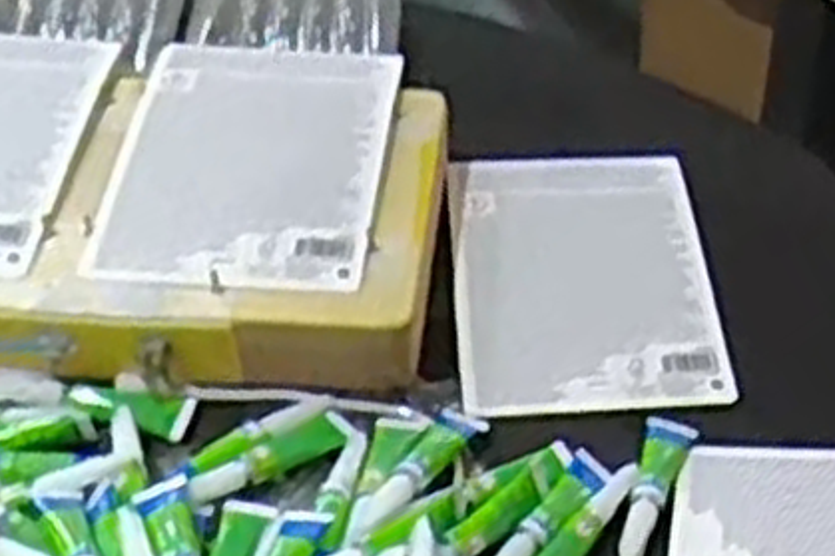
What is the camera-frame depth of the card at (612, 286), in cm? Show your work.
Edge pixels: (452, 297), (717, 299)
Actual size across the view ≈ 12.0 cm
Apparent size = √((717 - 452)² + (299 - 297)²) = 265 px
Focal length ≈ 1430 px
Distance from the camera = focal length · actual size / apparent size = 1430 · 12.0 / 265 = 64.8 cm
